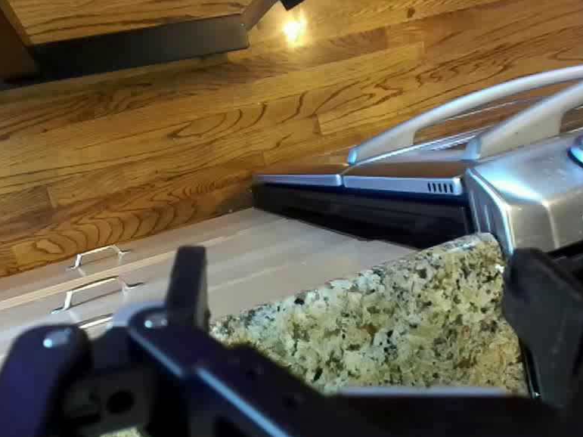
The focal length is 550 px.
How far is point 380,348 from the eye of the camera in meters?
0.501

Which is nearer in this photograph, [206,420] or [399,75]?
[206,420]

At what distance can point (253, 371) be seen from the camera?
0.092m

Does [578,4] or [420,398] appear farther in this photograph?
[578,4]

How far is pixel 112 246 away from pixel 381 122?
79.4 cm

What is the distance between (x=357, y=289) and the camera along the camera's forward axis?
1.612ft

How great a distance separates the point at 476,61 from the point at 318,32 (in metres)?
0.485

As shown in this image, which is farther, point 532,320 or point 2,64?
point 2,64

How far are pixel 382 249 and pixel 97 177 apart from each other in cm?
89.8

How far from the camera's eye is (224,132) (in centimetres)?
139.5

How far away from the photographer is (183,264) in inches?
5.68

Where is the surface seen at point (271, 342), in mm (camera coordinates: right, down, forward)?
(-17, 105, 467)

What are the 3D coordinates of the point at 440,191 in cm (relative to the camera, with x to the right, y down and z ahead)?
(16.2, -2.9, 62.0)

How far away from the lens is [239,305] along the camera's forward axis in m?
0.500

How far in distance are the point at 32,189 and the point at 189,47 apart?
0.492 meters

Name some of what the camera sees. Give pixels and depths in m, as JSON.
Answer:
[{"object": "granite countertop", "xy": [373, 321], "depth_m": 0.497}]

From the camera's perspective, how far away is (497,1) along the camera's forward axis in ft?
5.360

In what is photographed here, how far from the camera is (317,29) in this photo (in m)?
1.455
